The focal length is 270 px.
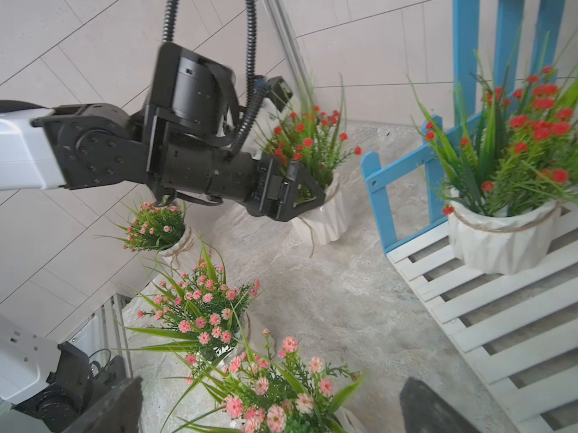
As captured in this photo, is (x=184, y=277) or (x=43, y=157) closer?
(x=43, y=157)

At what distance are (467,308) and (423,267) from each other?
2.64 inches

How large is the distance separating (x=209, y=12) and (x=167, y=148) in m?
0.53

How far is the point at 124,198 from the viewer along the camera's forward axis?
0.62 m

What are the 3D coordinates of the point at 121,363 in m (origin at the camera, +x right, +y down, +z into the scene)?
(-0.330, 0.269, 0.489)

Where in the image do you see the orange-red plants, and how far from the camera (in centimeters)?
(513,151), 23.0 centimeters

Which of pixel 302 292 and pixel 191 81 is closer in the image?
pixel 191 81

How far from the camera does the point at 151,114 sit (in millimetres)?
249

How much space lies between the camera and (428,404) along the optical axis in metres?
0.08

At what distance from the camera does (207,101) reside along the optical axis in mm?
252

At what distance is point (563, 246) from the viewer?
325 millimetres

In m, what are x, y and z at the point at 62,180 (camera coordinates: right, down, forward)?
(-0.207, -0.031, 0.234)

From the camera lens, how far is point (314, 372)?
17.6 centimetres

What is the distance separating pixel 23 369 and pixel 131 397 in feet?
1.27

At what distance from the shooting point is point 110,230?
627mm

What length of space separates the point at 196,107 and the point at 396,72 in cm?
43.9

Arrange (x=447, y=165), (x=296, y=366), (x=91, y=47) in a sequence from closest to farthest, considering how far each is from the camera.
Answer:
(x=296, y=366) → (x=447, y=165) → (x=91, y=47)

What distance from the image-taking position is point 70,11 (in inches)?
19.59
